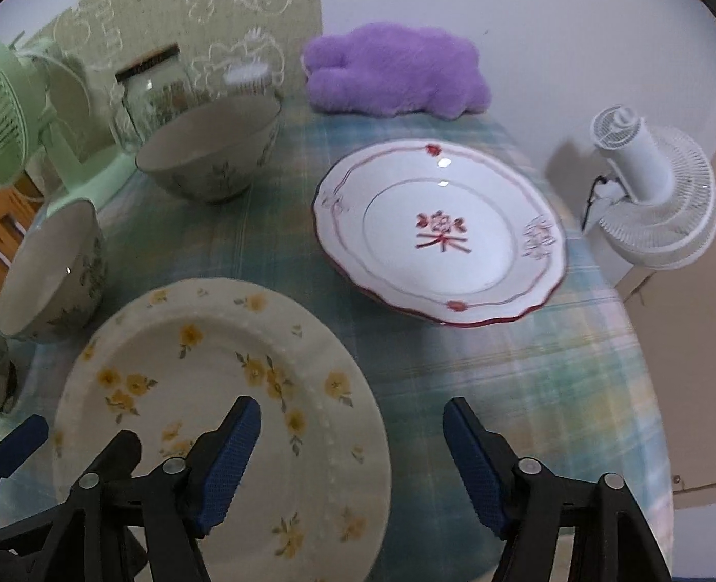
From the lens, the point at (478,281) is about 20.1 cm away.
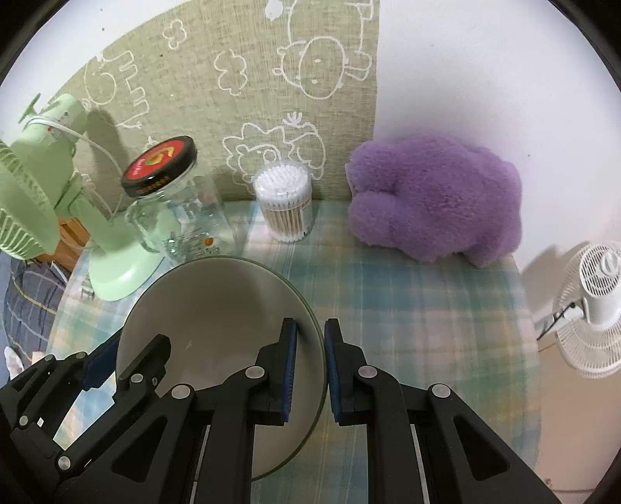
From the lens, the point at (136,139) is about 23.3 cm away.
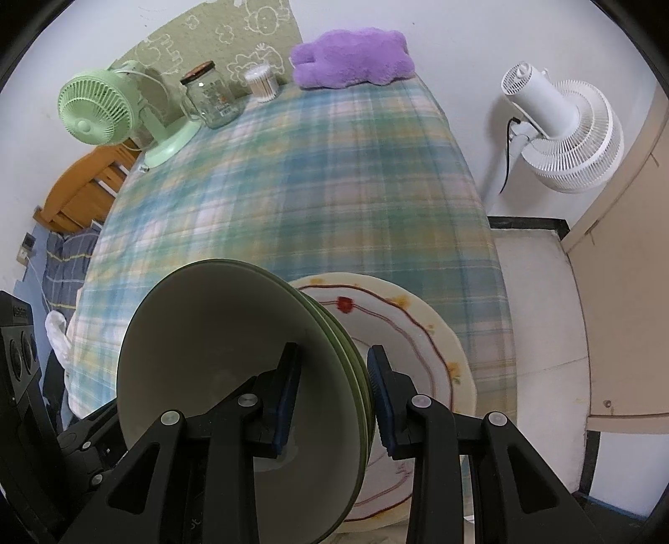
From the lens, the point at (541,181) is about 38.5 cm away.
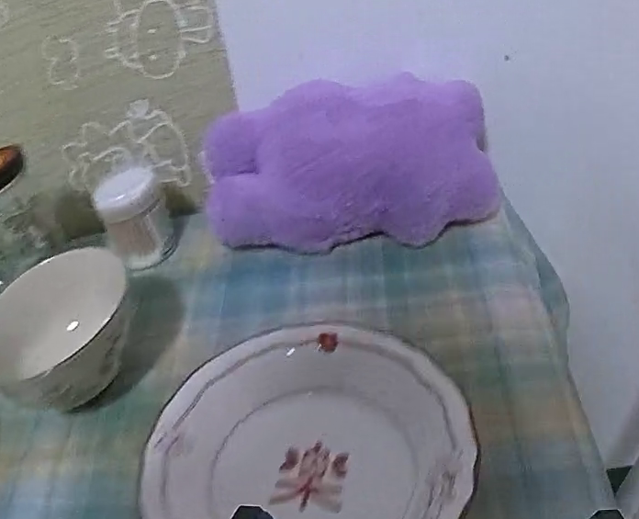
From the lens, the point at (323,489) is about 27.9 cm away.
